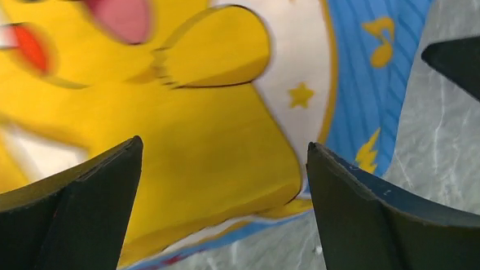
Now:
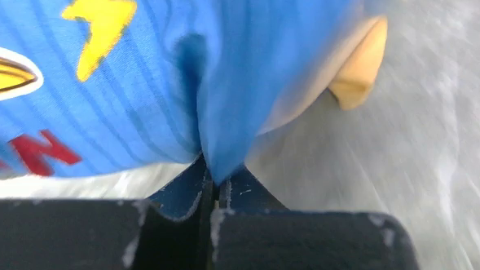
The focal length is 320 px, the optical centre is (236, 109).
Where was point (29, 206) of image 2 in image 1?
on the gripper
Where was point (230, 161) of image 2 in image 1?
on the gripper
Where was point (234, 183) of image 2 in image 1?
on the gripper
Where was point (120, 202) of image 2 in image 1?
on the gripper
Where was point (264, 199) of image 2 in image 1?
on the gripper
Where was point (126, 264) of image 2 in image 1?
on the gripper
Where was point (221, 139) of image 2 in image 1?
moved
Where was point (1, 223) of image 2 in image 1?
on the gripper
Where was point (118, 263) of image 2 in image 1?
on the gripper
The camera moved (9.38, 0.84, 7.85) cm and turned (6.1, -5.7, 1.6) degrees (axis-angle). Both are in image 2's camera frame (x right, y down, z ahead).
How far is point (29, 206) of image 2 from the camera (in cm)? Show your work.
Same point in image 1: it moves with the camera, so can't triangulate
Depth ≈ 3.4 cm
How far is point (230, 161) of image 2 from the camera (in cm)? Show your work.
Same point in image 1: it moves with the camera, so can't triangulate
Depth ≈ 11.5 cm
